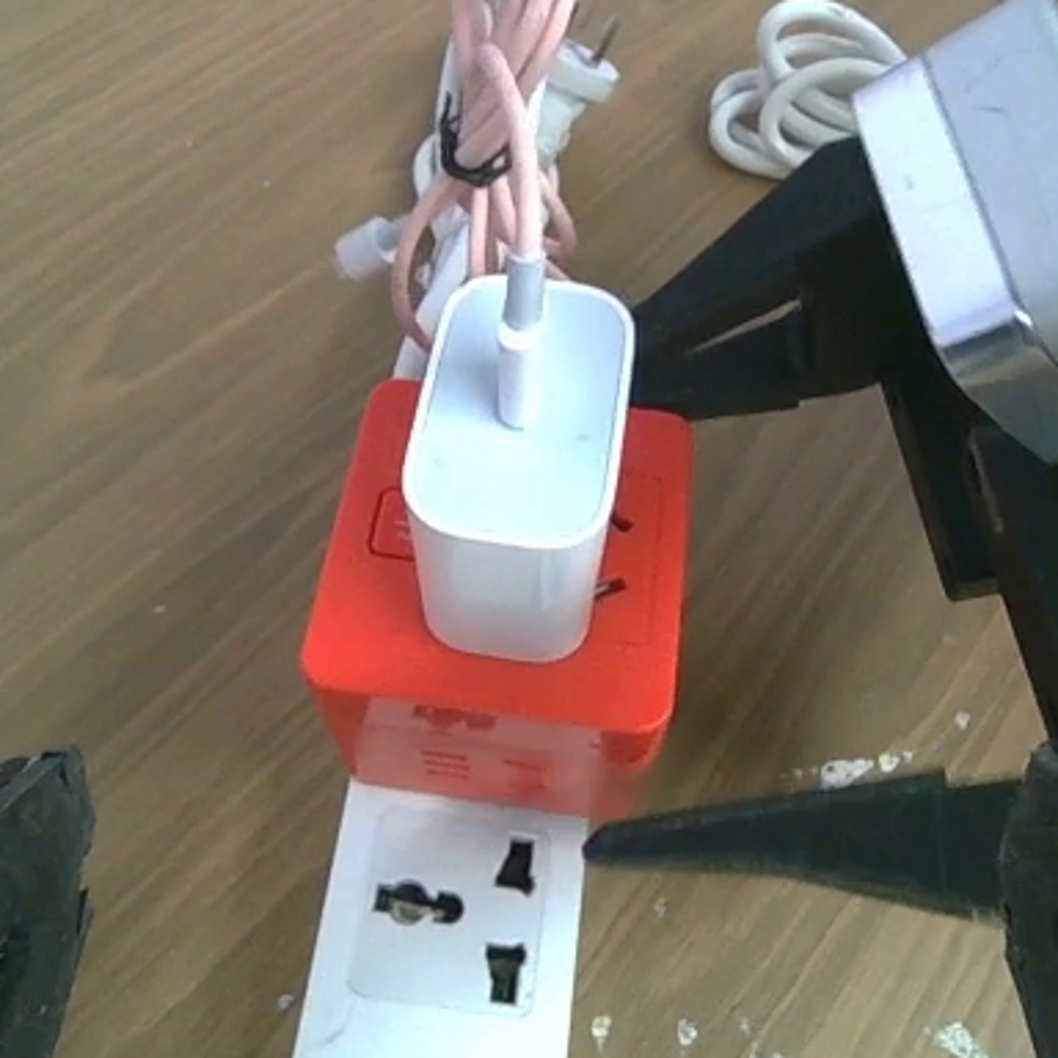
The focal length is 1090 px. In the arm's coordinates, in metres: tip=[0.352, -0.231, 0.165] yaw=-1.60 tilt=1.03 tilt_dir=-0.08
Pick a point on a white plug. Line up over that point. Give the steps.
White plug: at (511, 502)
Spot straight below the gripper: (487, 991)
Offset right in the picture ≈ -0.001 m
Offset up in the picture ≈ 0.044 m
Picture right, in the arm's axes = (cos(yaw), sin(yaw)) = (cos(-1.60), sin(-1.60)) = (-0.029, -1.000)
Picture up, in the arm's axes = (-sin(yaw), cos(yaw)) = (1.000, -0.029)
Move = offset right × picture right + offset up × picture up = -0.001 × (-0.029, -1.000) + 0.044 × (1.000, -0.029) = (0.044, 0.000) m
Target = tip + move = (0.352, -0.231) + (0.044, 0.000) = (0.396, -0.231) m
Distance to move = √(0.044² + 0.000²) = 0.044 m
Already lined up (within 0.02 m)? 0.044 ≥ 0.02, so no
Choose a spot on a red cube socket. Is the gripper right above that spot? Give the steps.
Red cube socket: at (557, 737)
Spot straight below the gripper: (487, 991)
Offset right in the picture ≈ 0.009 m
Offset up in the picture ≈ 0.030 m
Picture right, in the arm's axes = (cos(yaw), sin(yaw)) = (cos(-1.60), sin(-1.60)) = (-0.029, -1.000)
Picture up, in the arm's axes = (-sin(yaw), cos(yaw)) = (1.000, -0.029)
Move = offset right × picture right + offset up × picture up = 0.009 × (-0.029, -1.000) + 0.030 × (1.000, -0.029) = (0.030, -0.010) m
Target = tip + move = (0.352, -0.231) + (0.030, -0.010) = (0.382, -0.241) m
Distance to move = √(0.030² + (-0.010)²) = 0.032 m
Lined up (within 0.02 m)? 0.032 ≥ 0.02, so no
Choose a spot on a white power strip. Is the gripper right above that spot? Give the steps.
White power strip: at (447, 938)
Spot straight below the gripper: (487, 991)
Offset right in the picture ≈ -0.008 m
Offset up in the picture ≈ 0.009 m
Picture right, in the arm's axes = (cos(yaw), sin(yaw)) = (cos(-1.60), sin(-1.60)) = (-0.029, -1.000)
Picture up, in the arm's axes = (-sin(yaw), cos(yaw)) = (1.000, -0.029)
Move = offset right × picture right + offset up × picture up = -0.008 × (-0.029, -1.000) + 0.009 × (1.000, -0.029) = (0.009, 0.008) m
Target = tip + move = (0.352, -0.231) + (0.009, 0.008) = (0.361, -0.223) m
Distance to move = √(0.009² + 0.008²) = 0.012 m
Lined up (within 0.02 m)? 0.012 < 0.02, so yes
